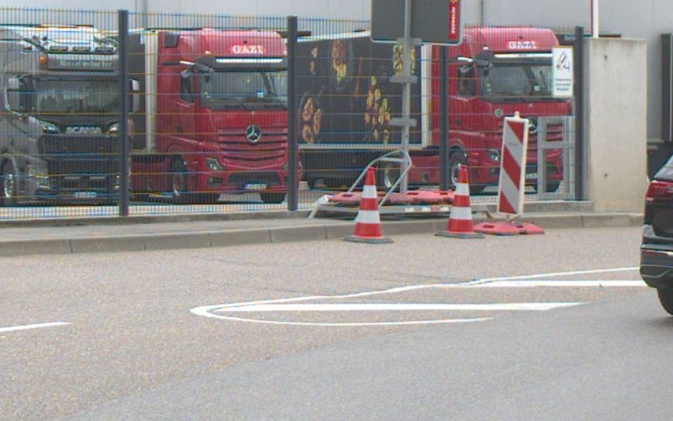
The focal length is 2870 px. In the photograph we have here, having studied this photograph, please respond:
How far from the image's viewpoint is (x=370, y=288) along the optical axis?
23.2 meters

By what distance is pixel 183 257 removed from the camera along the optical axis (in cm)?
2576

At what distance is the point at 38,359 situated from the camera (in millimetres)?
16740

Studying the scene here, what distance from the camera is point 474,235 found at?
98.7 feet

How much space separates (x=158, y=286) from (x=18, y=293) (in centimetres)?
161

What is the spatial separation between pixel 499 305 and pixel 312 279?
7.40ft

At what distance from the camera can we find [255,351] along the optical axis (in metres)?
17.8

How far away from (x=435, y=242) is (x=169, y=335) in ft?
35.3

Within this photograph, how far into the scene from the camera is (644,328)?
67.7 ft

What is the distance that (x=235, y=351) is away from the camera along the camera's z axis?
17.8 meters

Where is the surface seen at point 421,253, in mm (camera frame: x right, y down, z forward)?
(800, 410, 27360)

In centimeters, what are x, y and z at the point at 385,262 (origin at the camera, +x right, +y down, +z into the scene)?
(44, 47, 2612)

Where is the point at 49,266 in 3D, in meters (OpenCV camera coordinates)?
(-2.43, 0.47, 24.20)

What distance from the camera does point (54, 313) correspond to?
1991cm

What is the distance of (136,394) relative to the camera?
15110mm

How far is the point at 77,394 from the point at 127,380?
91cm
